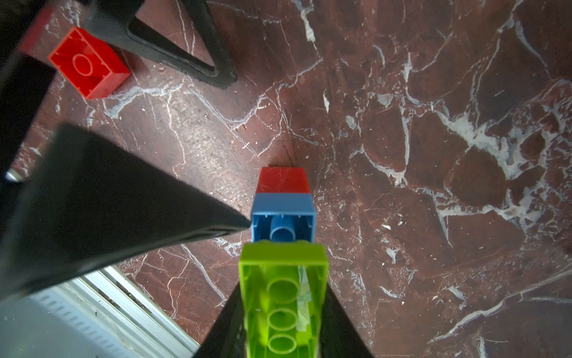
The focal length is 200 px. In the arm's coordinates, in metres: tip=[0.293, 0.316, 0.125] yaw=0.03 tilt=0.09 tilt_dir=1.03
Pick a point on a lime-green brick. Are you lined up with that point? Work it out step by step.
Lime-green brick: at (283, 297)
Going straight down, the gripper lands at: (282, 290)
Error right in the image ≈ -0.001 m
Error up in the image ≈ 0.013 m, after correcting for the viewing angle (in raw pixels, the point is below the landing spot)
Image right, in the arm's axes = (cos(yaw), sin(yaw)) = (cos(0.03), sin(0.03)) = (1.000, 0.030)
Image up, in the arm's axes = (-sin(yaw), cos(yaw)) = (-0.030, 1.000)
Move = error right * image right + error up * image up = -0.001 * (1.000, 0.030) + 0.013 * (-0.030, 1.000) = (-0.001, 0.013) m
Goal = tip + move = (0.293, 0.316) + (-0.001, 0.013) = (0.292, 0.329) m
Length of the move = sqrt((-0.001)^2 + 0.013^2) = 0.013 m
Lined up (within 0.02 m)? 0.013 < 0.02, so yes
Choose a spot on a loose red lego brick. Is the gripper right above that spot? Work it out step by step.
Loose red lego brick: at (89, 63)
Going straight down, the gripper lands at: (282, 290)
Error right in the image ≈ -0.135 m
Error up in the image ≈ 0.098 m
Image right, in the arm's axes = (cos(yaw), sin(yaw)) = (cos(0.03), sin(0.03)) = (1.000, 0.030)
Image up, in the arm's axes = (-sin(yaw), cos(yaw)) = (-0.030, 1.000)
Move = error right * image right + error up * image up = -0.135 * (1.000, 0.030) + 0.098 * (-0.030, 1.000) = (-0.138, 0.094) m
Goal = tip + move = (0.293, 0.316) + (-0.138, 0.094) = (0.155, 0.410) m
Length of the move = sqrt((-0.138)^2 + 0.094^2) = 0.167 m
Lined up (within 0.02 m)? 0.167 >= 0.02, so no
